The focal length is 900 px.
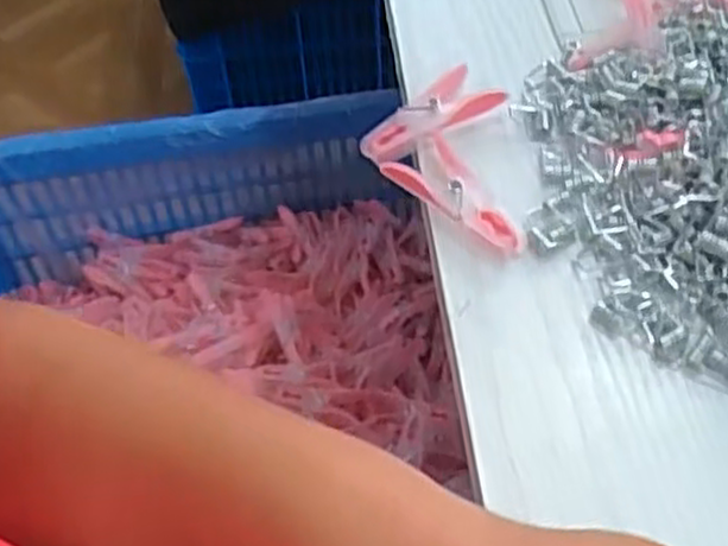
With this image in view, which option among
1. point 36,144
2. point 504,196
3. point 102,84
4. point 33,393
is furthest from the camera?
point 102,84

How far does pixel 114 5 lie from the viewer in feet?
5.72

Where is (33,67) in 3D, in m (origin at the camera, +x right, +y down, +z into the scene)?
(-0.600, -0.379, 1.677)

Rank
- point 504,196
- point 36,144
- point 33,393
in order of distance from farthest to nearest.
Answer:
point 36,144 → point 504,196 → point 33,393

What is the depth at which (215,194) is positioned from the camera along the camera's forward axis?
1020 mm

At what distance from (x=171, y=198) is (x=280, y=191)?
0.394ft

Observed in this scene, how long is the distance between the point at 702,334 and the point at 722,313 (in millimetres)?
13

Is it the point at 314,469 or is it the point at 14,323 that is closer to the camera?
the point at 314,469

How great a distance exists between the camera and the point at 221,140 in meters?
0.95

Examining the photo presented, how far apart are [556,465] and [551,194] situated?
0.14 metres

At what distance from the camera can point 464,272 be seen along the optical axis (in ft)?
1.34

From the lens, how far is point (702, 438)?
0.36 metres

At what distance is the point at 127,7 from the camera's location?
1727 mm

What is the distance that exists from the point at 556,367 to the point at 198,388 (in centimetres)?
15.2

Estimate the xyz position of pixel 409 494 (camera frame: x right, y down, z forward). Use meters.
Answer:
(0.014, 0.068, 0.284)

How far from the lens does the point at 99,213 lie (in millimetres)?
1029

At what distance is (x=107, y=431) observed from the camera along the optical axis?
312mm

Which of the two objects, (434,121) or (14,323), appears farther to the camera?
(434,121)

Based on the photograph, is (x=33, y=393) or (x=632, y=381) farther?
(x=632, y=381)

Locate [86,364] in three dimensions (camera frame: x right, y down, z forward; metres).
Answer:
(-0.098, 0.032, 0.335)

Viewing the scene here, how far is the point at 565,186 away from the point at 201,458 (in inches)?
8.86

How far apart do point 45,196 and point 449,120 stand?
66.6 centimetres

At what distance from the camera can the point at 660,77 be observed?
451 mm
